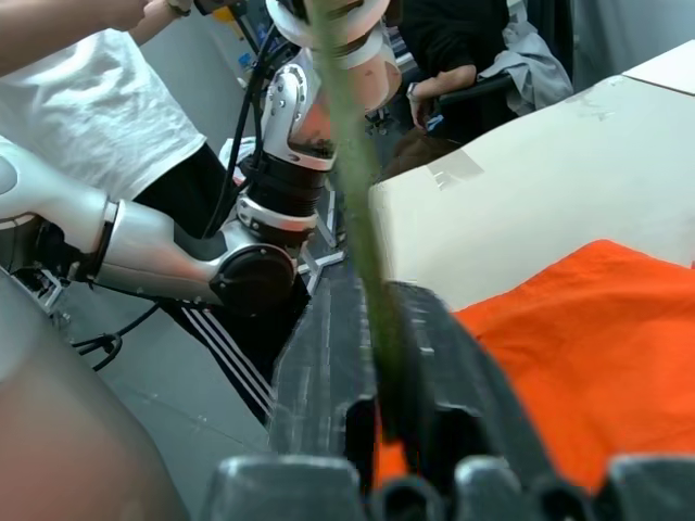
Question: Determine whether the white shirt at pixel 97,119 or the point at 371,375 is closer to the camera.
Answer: That would be the point at 371,375.

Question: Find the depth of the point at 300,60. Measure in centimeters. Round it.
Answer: The camera is 29 cm from the point at 300,60.

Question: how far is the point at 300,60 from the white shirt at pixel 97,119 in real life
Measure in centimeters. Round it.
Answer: I'd say 71 cm.

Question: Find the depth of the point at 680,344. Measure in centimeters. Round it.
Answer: The depth is 25 cm.

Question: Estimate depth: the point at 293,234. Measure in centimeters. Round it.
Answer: Estimated at 34 cm.

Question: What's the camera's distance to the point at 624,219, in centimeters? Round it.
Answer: That's 37 cm.

